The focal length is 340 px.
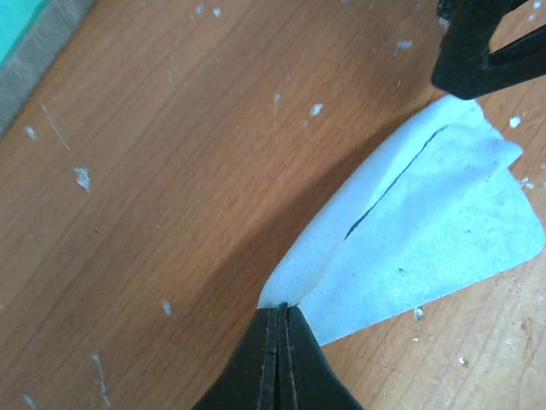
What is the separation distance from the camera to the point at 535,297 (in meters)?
0.12

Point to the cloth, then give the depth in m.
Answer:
(430, 231), 0.129 m

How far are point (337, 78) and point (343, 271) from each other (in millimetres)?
83

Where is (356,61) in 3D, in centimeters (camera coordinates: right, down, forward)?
(3.7, -6.3, 14.9)

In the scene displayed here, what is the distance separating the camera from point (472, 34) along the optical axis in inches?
3.49

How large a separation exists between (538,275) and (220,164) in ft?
0.43

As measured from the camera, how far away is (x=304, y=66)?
15.2 cm

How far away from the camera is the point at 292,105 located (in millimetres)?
148

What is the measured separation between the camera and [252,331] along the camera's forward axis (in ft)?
0.25

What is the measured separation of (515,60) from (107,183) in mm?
155

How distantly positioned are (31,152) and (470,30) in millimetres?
181

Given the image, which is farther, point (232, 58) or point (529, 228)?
point (232, 58)

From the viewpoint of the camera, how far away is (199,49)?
0.16 metres

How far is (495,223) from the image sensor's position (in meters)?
0.13

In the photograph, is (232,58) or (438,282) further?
(232,58)

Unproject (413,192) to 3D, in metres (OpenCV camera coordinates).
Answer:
(0.056, -0.005, 0.134)

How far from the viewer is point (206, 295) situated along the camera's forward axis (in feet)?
0.45

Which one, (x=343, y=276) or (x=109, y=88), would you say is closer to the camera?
(x=343, y=276)
